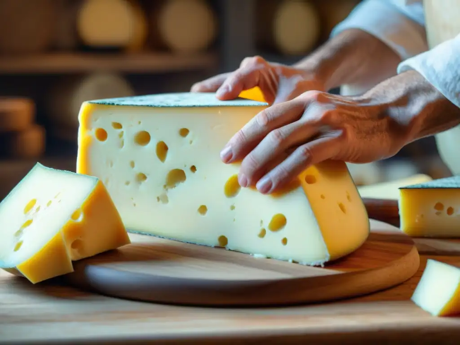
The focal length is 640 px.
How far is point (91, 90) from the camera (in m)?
2.332
